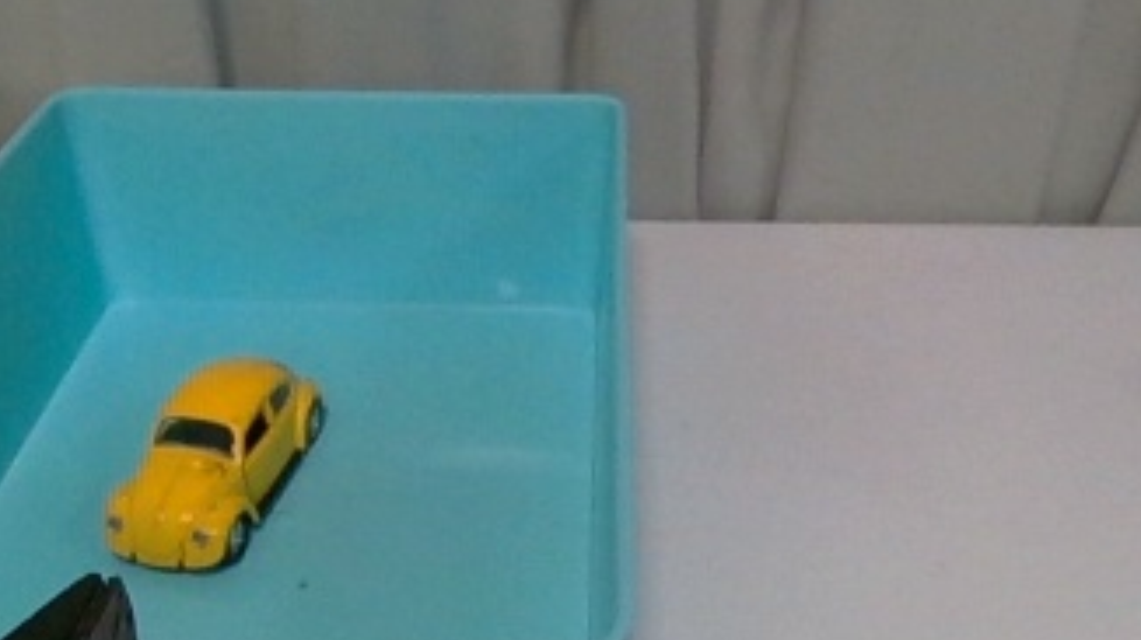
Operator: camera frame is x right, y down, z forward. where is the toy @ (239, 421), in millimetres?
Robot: (-105, 43, 471)
